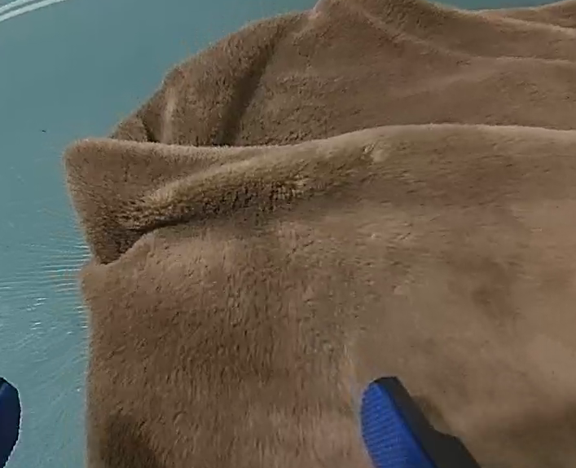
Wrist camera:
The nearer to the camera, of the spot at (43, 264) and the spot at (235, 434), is the spot at (235, 434).
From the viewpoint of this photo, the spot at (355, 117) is 21.6 centimeters away.
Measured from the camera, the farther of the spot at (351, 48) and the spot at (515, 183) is the spot at (351, 48).
